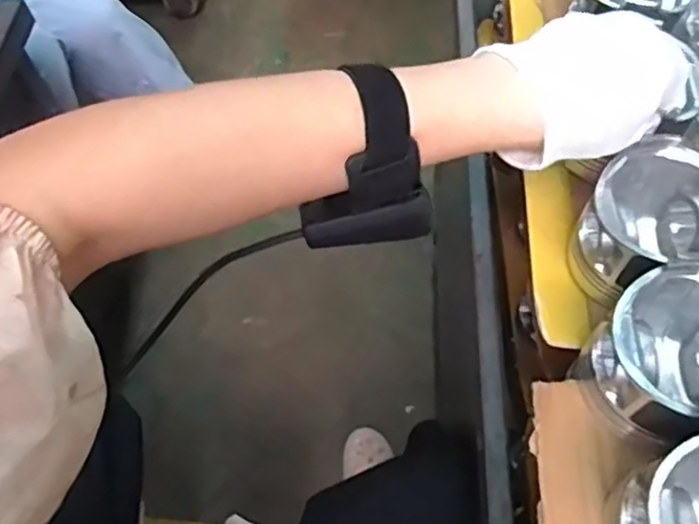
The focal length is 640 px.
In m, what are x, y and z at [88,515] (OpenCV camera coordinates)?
(-0.269, 0.258, 0.668)

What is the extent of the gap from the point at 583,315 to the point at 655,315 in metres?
0.055

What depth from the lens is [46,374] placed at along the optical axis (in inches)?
8.04

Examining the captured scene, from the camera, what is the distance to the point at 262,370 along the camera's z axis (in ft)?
3.984

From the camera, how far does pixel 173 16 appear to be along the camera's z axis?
5.352 ft

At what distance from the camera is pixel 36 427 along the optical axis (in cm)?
20.9

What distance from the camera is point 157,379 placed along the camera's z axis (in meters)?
1.179

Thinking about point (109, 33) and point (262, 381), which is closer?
point (109, 33)

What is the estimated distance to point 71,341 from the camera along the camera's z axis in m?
0.229

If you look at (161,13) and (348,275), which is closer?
(348,275)

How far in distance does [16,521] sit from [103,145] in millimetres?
138

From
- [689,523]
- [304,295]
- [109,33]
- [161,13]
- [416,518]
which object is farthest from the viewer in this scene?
[161,13]

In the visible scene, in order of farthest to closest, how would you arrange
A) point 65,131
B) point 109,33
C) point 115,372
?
point 115,372 > point 109,33 > point 65,131

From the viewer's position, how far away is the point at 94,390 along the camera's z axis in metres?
0.241

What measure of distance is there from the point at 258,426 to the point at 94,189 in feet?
3.195

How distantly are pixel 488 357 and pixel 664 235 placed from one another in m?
0.175

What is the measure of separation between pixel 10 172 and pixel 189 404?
987mm

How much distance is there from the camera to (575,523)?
1.242 feet

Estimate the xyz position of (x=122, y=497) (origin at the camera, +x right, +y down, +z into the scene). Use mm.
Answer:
(-246, 251, 702)

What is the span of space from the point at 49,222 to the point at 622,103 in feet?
0.915

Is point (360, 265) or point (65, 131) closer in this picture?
point (65, 131)

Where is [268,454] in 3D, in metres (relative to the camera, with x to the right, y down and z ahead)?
(-0.146, 0.337, 1.154)

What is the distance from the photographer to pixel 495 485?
0.502 metres
